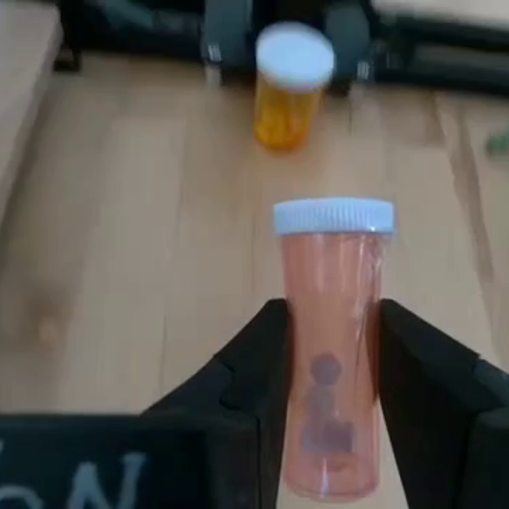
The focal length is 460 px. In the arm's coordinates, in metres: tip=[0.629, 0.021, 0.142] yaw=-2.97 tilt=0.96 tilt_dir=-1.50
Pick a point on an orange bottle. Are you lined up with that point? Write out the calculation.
Orange bottle: pixel (332, 231)
Spot straight below the gripper: (331, 329)
Gap right in the picture ≈ -0.006 m
Gap up in the picture ≈ 0.008 m
Picture right, in the arm's axes = (cos(yaw), sin(yaw)) = (cos(-2.97), sin(-2.97)) = (-0.985, -0.171)
Picture up, in the arm's axes = (-sin(yaw), cos(yaw)) = (0.171, -0.985)
Move = gap right × picture right + gap up × picture up = -0.006 × (-0.985, -0.171) + 0.008 × (0.171, -0.985) = (0.007, -0.007) m
New position = tip + move = (0.629, 0.021) + (0.007, -0.007) = (0.636, 0.014) m
Length of the move = √(0.007² + (-0.007)²) = 0.010 m
Lined up (within 0.02 m)? 0.010 < 0.02, so yes
